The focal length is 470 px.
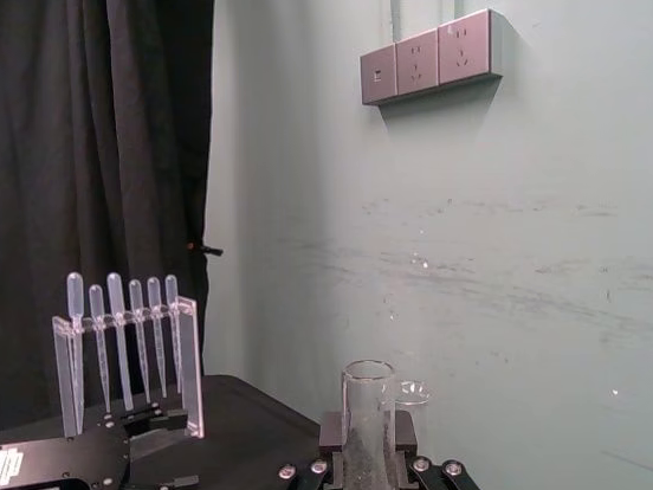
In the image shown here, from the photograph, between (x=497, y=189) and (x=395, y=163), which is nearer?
(x=497, y=189)

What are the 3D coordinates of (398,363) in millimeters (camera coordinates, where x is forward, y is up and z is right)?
(899, -232, 140)

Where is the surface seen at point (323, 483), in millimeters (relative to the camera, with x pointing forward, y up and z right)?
(141, -74, -1)

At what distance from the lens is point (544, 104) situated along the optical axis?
2.093 feet

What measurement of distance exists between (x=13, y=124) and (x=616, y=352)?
122.1 cm

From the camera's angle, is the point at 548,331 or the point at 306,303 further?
the point at 306,303

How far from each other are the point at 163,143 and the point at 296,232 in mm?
360

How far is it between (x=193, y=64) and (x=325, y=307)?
652 millimetres

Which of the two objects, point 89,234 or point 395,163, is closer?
point 395,163

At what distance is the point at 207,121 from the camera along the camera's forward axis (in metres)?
1.17

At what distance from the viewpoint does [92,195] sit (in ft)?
3.15

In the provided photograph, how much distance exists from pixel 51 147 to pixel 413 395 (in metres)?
0.98

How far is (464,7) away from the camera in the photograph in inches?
28.39

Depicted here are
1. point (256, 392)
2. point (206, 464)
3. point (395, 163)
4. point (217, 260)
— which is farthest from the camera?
point (217, 260)

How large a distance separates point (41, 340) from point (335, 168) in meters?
0.80

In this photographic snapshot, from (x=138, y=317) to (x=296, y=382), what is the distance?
68.7cm

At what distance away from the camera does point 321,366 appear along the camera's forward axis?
109.6 centimetres

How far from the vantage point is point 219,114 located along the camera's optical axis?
4.488ft

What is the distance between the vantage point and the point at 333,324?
1045mm

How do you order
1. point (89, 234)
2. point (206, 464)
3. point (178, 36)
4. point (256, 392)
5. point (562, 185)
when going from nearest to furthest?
point (206, 464), point (562, 185), point (256, 392), point (89, 234), point (178, 36)

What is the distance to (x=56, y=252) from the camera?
1.04 meters

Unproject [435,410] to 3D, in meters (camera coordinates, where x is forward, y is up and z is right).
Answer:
(0.834, -0.301, 0.200)

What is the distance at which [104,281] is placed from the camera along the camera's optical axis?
98.5cm
